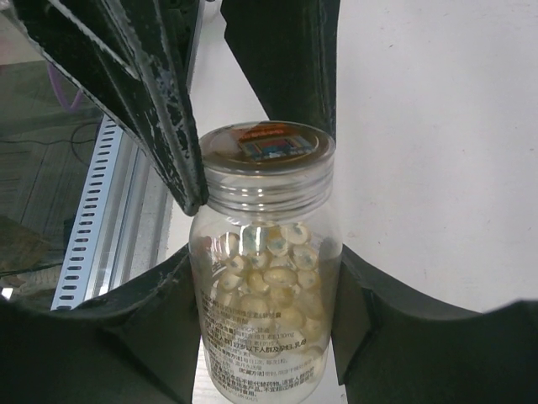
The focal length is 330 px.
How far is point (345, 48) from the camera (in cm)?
43.8
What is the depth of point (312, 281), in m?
0.10
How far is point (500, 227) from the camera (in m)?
0.32
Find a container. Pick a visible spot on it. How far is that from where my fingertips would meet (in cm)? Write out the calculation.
Where the fingertips would meet: pixel (267, 243), depth ≈ 14.9 cm
Container: pixel (266, 241), depth ≈ 9.2 cm
Forward = object depth - fingertip depth = 9.2 - 14.9 = -5.7 cm
Right of the fingertips ≈ 0.0 cm
Down from the fingertips ≈ -0.7 cm
Straight-line distance = √(forward² + right² + down²) = √((-5.7)² + 0.0² + (-0.7)²) = 5.7 cm
